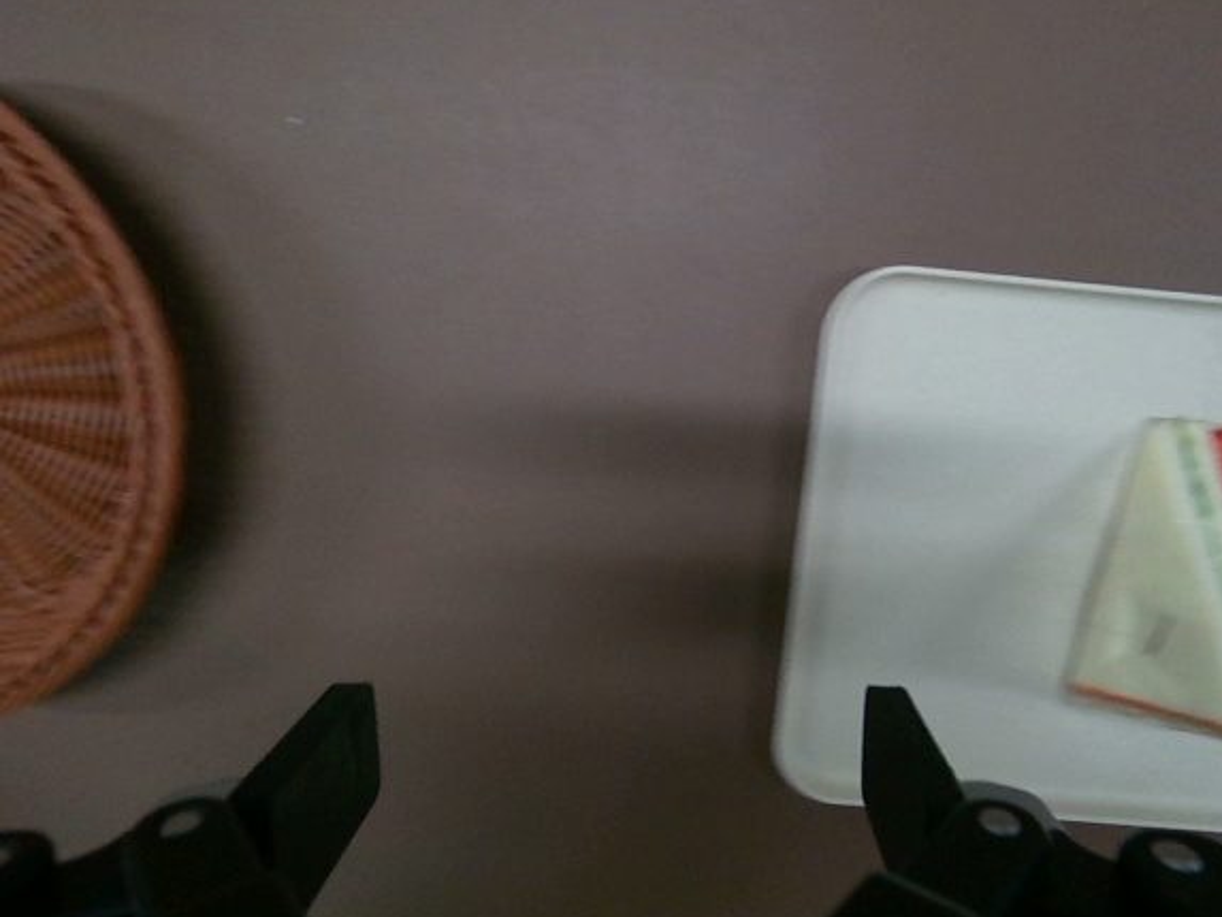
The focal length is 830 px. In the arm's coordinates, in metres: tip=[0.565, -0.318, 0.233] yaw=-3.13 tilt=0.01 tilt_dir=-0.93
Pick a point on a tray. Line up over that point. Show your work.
Tray: pixel (984, 399)
Spot straight below the gripper: (662, 464)
Offset right in the image ≈ 0.150 m
Offset up in the image ≈ 0.029 m
Image right, in the arm's axes = (cos(yaw), sin(yaw)) = (cos(-3.13), sin(-3.13)) = (-1.000, -0.012)
Image up, in the arm's axes = (-sin(yaw), cos(yaw)) = (0.012, -1.000)
Move = offset right * image right + offset up * image up = 0.150 * (-1.000, -0.012) + 0.029 * (0.012, -1.000) = (-0.150, -0.031) m
Goal = tip + move = (0.565, -0.318) + (-0.150, -0.031) = (0.415, -0.349) m
Distance to move = sqrt((-0.150)^2 + (-0.031)^2) = 0.153 m
Lined up already (within 0.02 m)? 0.153 >= 0.02, so no
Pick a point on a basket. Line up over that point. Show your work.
Basket: pixel (92, 408)
Spot straight below the gripper: (662, 464)
Offset right in the image ≈ -0.257 m
Offset up in the image ≈ 0.032 m
Image right, in the arm's axes = (cos(yaw), sin(yaw)) = (cos(-3.13), sin(-3.13)) = (-1.000, -0.012)
Image up, in the arm's axes = (-sin(yaw), cos(yaw)) = (0.012, -1.000)
Move = offset right * image right + offset up * image up = -0.257 * (-1.000, -0.012) + 0.032 * (0.012, -1.000) = (0.257, -0.029) m
Goal = tip + move = (0.565, -0.318) + (0.257, -0.029) = (0.822, -0.347) m
Distance to move = sqrt(0.257^2 + (-0.029)^2) = 0.259 m
Lined up already (within 0.02 m)? 0.259 >= 0.02, so no
